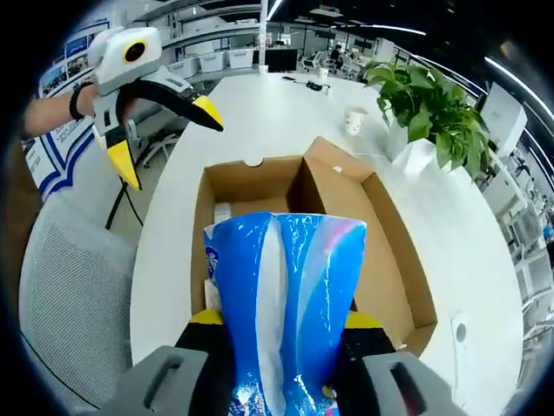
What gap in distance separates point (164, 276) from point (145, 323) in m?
0.088

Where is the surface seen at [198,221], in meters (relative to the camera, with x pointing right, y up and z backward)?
(-0.097, -0.016, -0.211)

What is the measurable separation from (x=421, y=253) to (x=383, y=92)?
0.387 metres

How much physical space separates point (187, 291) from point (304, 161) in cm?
25.9

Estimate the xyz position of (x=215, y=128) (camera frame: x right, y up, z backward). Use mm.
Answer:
(-67, 88, -181)

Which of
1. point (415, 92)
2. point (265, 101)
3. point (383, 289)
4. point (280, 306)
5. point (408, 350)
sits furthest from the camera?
point (265, 101)

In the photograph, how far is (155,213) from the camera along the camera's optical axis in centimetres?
31.2

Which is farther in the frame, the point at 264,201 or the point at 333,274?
the point at 264,201

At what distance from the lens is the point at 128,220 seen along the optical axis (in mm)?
1196

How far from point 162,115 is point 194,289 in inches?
79.49

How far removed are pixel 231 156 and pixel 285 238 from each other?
0.380 metres

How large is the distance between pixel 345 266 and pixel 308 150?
227mm

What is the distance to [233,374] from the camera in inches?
2.12

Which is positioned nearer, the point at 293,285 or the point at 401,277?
the point at 293,285

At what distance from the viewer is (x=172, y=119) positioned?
58.60 inches

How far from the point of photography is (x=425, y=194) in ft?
1.219

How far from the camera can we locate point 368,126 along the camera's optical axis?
0.574 m

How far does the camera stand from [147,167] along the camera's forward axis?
1606mm

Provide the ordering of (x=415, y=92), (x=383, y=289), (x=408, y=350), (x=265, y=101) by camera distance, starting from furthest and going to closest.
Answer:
(x=265, y=101), (x=415, y=92), (x=383, y=289), (x=408, y=350)

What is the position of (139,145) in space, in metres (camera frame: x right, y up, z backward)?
(-1.480, 0.712, -1.498)

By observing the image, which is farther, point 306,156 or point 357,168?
point 357,168

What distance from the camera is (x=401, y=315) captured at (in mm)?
179

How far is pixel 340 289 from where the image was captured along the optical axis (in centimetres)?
6.9
